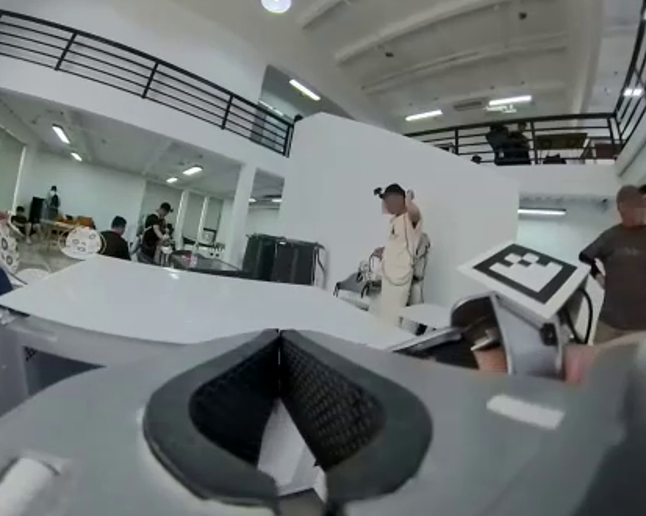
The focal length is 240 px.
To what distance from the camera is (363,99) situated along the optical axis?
5.866 metres

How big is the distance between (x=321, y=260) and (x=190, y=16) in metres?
5.098

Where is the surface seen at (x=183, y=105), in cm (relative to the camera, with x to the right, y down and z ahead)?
(-232.1, -256.2, 303.8)

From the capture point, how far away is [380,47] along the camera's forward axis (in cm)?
426.0

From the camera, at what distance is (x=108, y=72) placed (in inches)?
78.40

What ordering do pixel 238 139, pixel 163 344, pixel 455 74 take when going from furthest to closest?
pixel 455 74, pixel 238 139, pixel 163 344

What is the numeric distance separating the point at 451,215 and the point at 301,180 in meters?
2.585

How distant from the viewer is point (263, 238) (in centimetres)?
380.1

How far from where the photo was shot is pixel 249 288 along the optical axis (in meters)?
0.403

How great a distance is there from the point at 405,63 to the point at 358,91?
1517 millimetres

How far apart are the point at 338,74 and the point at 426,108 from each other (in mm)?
2949

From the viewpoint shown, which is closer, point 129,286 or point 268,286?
point 129,286

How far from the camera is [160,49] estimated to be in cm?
241.8

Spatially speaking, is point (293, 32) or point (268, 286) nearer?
point (268, 286)

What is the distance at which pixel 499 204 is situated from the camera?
2305 mm

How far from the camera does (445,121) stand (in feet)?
20.546

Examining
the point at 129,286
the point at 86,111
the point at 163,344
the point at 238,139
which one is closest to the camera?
the point at 163,344

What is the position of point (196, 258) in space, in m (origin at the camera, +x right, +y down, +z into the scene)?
(-1.344, 0.039, 2.311)

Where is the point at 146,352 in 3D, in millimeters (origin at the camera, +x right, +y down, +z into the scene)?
(-134, 80, 152)

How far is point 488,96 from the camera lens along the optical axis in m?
4.864

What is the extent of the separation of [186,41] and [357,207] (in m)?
4.236

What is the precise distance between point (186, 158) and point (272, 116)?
2010 mm

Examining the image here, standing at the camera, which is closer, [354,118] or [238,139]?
[238,139]
